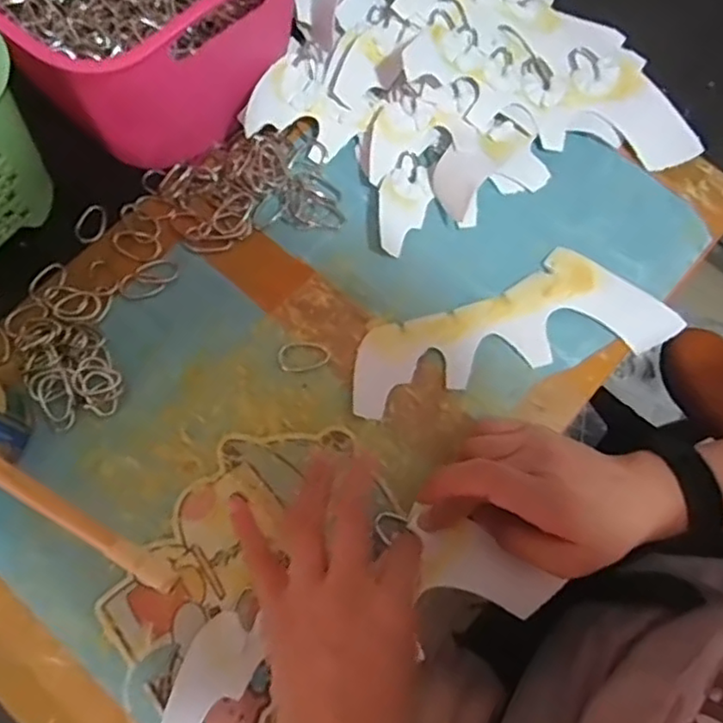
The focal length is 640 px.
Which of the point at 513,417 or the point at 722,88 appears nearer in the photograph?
the point at 513,417

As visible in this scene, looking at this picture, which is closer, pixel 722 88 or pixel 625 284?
pixel 625 284

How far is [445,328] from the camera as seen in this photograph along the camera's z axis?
42.9cm

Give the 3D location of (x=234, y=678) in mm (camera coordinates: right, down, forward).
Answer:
(-69, 173, 350)

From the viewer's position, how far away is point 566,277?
44.5 centimetres

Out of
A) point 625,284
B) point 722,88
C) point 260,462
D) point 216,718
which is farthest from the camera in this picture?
point 722,88

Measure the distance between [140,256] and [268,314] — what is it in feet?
0.32

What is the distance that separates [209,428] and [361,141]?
23.5 centimetres

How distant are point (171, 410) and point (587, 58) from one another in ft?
1.32

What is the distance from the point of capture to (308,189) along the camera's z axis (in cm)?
45.9

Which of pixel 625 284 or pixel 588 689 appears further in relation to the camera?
pixel 625 284

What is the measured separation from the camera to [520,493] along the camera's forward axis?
0.34 metres

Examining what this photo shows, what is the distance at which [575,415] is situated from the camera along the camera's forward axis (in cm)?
42.0

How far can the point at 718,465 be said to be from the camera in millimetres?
378

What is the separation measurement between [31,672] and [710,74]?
63.8 centimetres

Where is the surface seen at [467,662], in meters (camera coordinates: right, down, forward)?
(0.087, 0.247, 0.528)

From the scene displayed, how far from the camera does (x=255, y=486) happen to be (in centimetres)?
39.4

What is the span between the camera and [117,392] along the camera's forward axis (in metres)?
0.41

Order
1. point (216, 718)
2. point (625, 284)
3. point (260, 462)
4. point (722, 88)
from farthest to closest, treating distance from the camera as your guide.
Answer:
point (722, 88)
point (625, 284)
point (260, 462)
point (216, 718)

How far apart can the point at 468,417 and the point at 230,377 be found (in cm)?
15.6

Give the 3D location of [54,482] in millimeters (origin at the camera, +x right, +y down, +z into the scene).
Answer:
(-184, 73, 386)

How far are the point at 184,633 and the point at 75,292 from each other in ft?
0.74

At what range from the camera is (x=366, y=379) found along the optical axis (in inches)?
16.27
